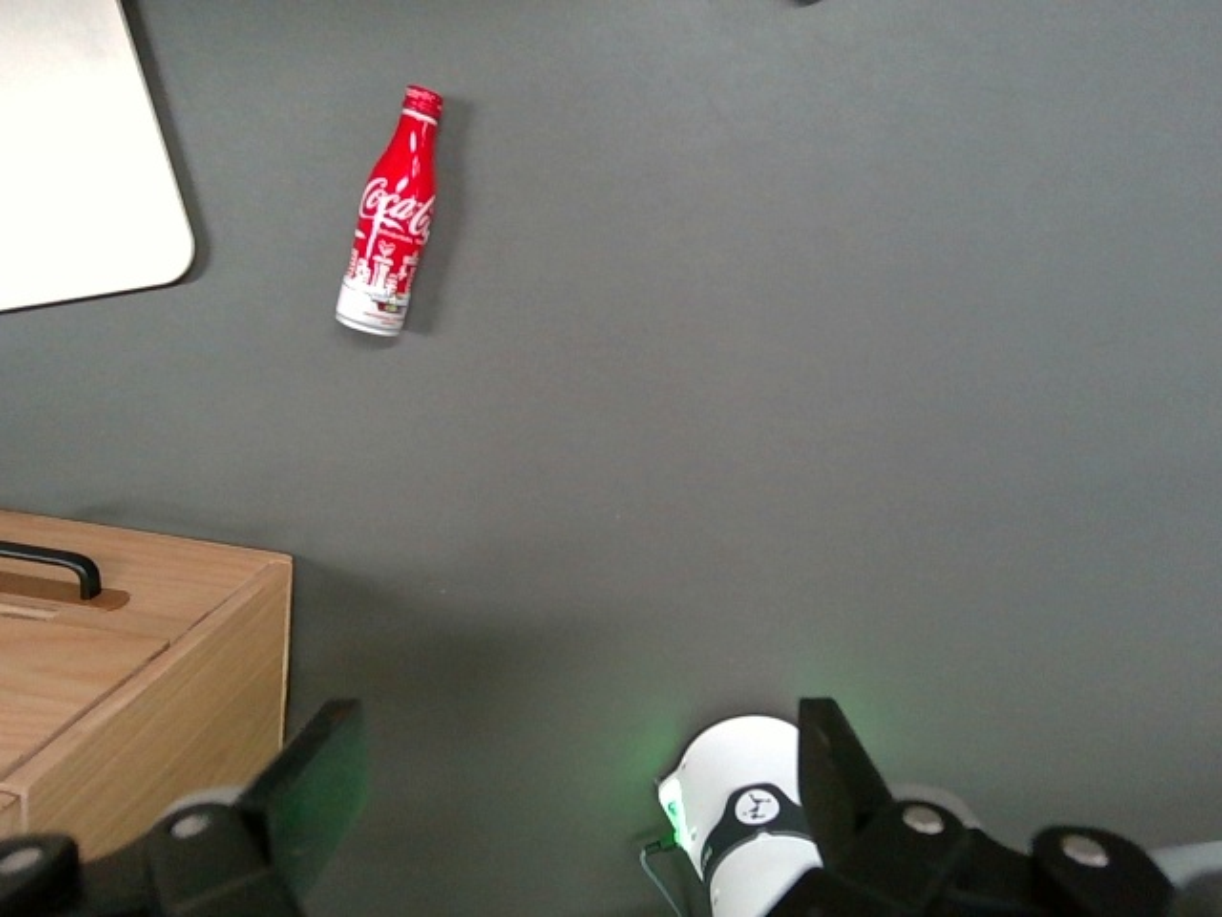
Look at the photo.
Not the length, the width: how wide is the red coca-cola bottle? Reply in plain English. The real-world width of the red coca-cola bottle is close to 5.2 centimetres.
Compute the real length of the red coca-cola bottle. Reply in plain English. Measured end to end, the red coca-cola bottle is approximately 18.8 centimetres.
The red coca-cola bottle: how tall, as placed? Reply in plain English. The red coca-cola bottle stands 4.9 centimetres high.
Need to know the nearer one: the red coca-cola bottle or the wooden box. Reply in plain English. The nearer to the camera, of the red coca-cola bottle and the wooden box, is the wooden box.
